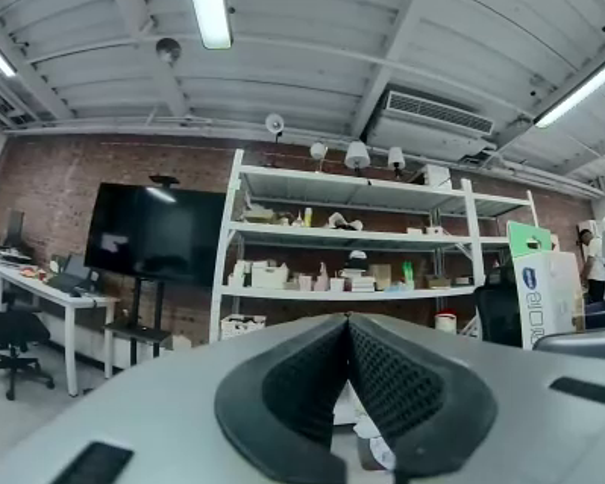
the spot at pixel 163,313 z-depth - 2.0 m.
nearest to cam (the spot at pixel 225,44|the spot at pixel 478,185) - The spot at pixel 225,44.
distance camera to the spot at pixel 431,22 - 1.0 m.
